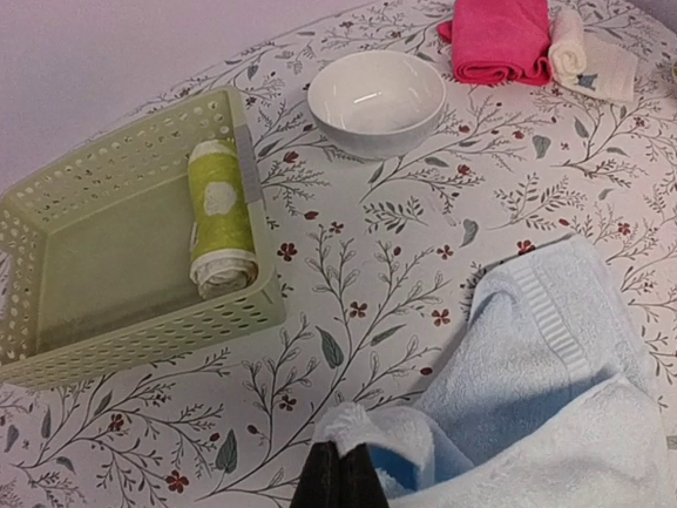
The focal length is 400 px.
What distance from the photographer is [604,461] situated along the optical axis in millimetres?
209

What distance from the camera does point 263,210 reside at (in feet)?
0.83

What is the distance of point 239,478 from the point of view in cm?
25.0

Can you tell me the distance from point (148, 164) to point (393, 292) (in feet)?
0.88

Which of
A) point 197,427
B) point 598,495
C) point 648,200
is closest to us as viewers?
point 598,495

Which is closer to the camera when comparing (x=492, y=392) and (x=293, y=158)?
(x=492, y=392)

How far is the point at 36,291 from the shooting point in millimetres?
344

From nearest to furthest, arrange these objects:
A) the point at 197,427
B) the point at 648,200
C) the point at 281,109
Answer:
the point at 197,427
the point at 648,200
the point at 281,109

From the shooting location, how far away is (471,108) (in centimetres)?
38.2

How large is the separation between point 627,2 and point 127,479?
3.085 feet

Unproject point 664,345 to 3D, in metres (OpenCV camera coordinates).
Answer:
(0.263, 0.073, 0.242)

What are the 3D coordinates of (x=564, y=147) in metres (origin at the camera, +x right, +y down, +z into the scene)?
(0.224, -0.106, 0.343)

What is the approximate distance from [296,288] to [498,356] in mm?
162

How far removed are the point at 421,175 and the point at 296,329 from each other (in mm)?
174

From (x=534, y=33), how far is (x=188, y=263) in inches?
17.62

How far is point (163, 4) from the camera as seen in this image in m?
0.39

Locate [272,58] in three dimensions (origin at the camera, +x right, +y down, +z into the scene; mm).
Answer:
(-85, -254, 473)

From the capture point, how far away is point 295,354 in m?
0.29

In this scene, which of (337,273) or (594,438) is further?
(337,273)

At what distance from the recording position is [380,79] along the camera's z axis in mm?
357

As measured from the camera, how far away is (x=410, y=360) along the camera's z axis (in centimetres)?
27.5

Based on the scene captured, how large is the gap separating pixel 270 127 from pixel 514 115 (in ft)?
0.84

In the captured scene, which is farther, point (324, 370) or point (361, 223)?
point (361, 223)
